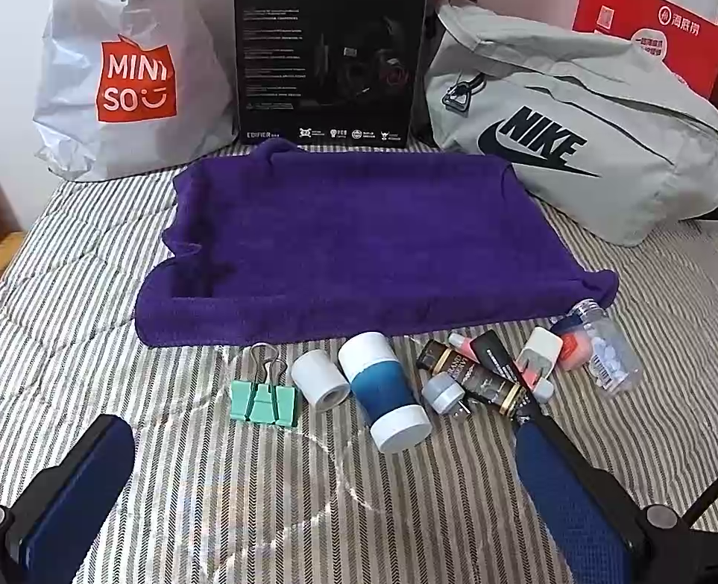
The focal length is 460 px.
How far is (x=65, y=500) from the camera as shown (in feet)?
0.222

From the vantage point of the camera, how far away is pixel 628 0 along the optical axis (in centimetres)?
40.5

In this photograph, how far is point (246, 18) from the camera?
1.357 ft

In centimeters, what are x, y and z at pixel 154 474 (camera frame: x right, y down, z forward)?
(-12.4, 11.3, 24.5)

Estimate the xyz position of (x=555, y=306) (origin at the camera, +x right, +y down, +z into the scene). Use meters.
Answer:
(0.162, 0.012, 0.354)

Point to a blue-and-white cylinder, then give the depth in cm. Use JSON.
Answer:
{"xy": [383, 390], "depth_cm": 27.1}

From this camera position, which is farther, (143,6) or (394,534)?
(143,6)

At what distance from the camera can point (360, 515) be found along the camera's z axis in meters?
0.243

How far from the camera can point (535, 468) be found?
10.0 centimetres

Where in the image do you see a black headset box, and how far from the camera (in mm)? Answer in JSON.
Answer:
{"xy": [329, 49], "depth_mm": 453}

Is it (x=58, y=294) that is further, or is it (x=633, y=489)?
(x=58, y=294)

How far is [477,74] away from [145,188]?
401 mm

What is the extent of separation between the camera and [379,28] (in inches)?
17.29

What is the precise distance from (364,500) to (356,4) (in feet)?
1.503

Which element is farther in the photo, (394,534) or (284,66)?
(284,66)

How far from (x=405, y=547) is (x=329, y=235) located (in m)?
0.272

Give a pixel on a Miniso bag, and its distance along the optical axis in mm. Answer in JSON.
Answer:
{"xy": [123, 60], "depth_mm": 361}

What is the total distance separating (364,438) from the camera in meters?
0.282

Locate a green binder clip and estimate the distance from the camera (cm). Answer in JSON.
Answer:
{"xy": [263, 401], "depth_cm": 28.1}

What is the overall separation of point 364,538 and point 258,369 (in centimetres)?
13.7

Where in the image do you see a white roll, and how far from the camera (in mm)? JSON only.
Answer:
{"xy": [320, 377], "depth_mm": 283}

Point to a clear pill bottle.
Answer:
(605, 345)

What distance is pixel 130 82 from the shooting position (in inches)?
14.65
